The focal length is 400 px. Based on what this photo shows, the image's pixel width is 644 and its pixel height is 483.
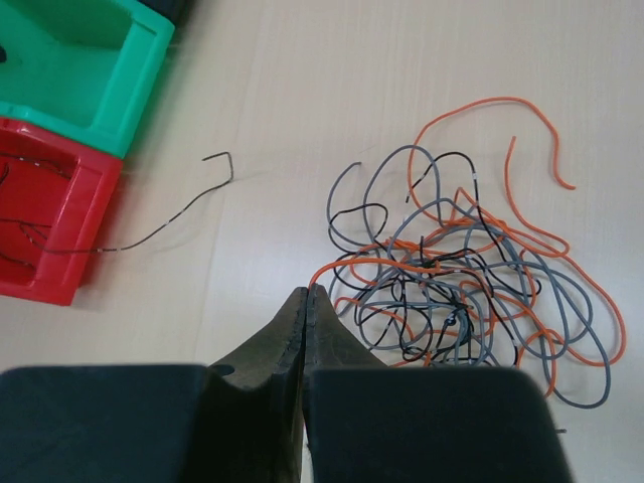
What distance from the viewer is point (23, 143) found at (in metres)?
0.305

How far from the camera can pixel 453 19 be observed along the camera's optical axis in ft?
0.899

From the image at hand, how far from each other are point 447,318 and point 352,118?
0.151 metres

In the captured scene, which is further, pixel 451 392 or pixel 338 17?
pixel 338 17

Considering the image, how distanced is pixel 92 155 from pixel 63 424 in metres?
0.319

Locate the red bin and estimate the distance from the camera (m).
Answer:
(96, 216), 0.308 m

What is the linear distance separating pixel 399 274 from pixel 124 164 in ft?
0.840

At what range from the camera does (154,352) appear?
293mm

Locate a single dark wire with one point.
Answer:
(171, 216)

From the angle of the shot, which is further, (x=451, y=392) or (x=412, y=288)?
(x=412, y=288)

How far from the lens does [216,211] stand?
0.302 metres

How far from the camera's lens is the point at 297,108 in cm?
29.9

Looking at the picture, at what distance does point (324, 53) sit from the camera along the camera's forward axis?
0.302m

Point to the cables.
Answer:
[463,272]

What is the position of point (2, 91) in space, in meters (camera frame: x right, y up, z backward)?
(-0.298, 0.142, -0.365)

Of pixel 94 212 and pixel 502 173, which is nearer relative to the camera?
pixel 502 173

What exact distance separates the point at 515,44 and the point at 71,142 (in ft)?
1.045

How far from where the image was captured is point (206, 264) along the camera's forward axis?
0.295m

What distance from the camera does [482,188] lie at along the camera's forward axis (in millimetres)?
244

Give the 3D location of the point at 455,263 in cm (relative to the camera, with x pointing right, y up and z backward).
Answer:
(7.9, -1.1, -23.9)
